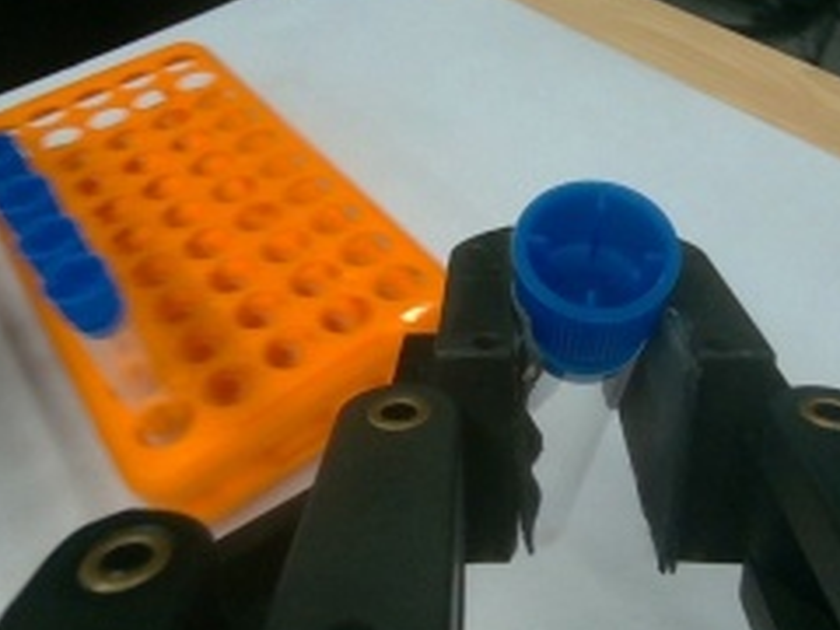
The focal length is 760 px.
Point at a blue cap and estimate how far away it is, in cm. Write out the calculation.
Pixel: (82, 288)
Endpoints: (59, 260), (114, 329)
Span in the image = √((114 − 59)² + (329 − 260)²) = 88 px
True span ≈ 2.2 cm
Depth = focal length × true span ÷ span in the image = 760 × 2.2 ÷ 88 = 19.0 cm
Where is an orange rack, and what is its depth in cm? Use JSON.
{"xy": [278, 281], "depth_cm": 27.7}
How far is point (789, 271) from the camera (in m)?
0.334
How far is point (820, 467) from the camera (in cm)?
6.2
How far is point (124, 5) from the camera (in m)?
1.079
